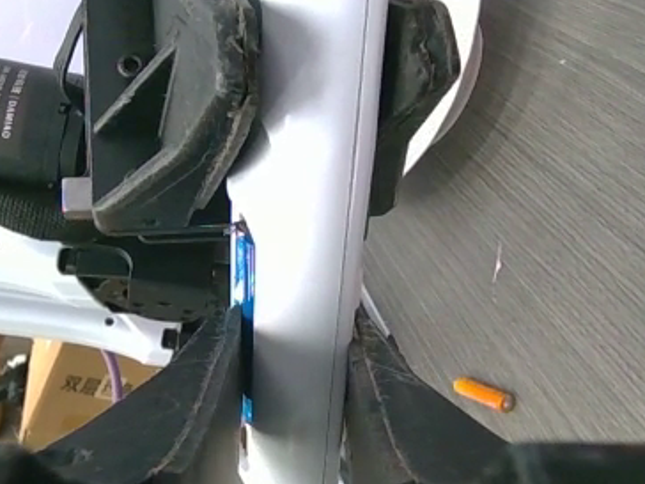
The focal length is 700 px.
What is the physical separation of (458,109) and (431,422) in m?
0.408

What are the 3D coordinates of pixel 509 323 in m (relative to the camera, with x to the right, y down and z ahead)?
(0.106, 0.046, 0.397)

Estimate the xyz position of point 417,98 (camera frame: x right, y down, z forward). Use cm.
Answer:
(1.4, -2.2, 10.5)

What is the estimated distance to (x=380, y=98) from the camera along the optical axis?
4.43 inches

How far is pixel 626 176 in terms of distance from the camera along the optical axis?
0.349m

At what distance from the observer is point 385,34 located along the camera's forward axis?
0.357 feet

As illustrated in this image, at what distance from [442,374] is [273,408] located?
0.321m

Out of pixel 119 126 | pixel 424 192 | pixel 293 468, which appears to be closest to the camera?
pixel 293 468

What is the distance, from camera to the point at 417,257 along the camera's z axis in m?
0.490

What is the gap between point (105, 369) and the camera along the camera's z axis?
901mm

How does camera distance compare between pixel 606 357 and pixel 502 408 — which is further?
pixel 502 408

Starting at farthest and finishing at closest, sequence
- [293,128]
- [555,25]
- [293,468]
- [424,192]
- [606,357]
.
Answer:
[424,192] > [555,25] > [606,357] > [293,468] > [293,128]

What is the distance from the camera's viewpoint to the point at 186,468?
7.2cm

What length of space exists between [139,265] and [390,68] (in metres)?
0.206

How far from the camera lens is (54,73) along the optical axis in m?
0.245

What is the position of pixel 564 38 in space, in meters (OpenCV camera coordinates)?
(0.143, -0.121, 0.412)

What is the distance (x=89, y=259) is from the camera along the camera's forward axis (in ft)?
0.997

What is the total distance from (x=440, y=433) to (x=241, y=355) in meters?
0.055

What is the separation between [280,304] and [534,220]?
1.004ft

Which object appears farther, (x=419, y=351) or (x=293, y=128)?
(x=419, y=351)

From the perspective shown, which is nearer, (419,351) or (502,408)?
(502,408)

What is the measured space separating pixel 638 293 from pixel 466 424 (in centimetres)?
27.4

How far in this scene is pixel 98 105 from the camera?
6.41 inches
